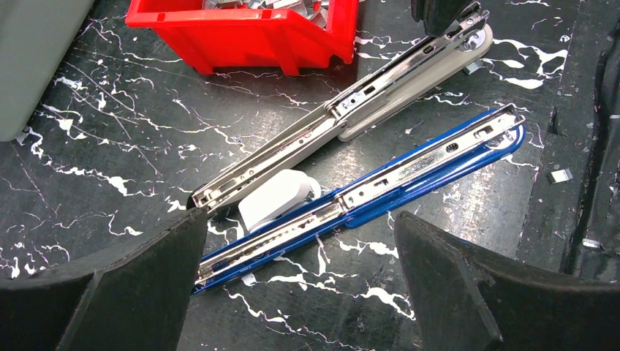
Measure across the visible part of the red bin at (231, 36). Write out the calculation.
Actual size ≈ 16.4 cm
Opposite edges: (161, 37), (353, 37)
Size in pixels = 353 − 161 = 192 px
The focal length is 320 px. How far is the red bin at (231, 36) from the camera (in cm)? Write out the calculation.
Depth = focal length × actual size ÷ size in pixels = 320 × 16.4 ÷ 192 = 27.3 cm
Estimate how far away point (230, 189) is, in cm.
25.4
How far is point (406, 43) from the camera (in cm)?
27.8
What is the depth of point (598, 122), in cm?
23.4
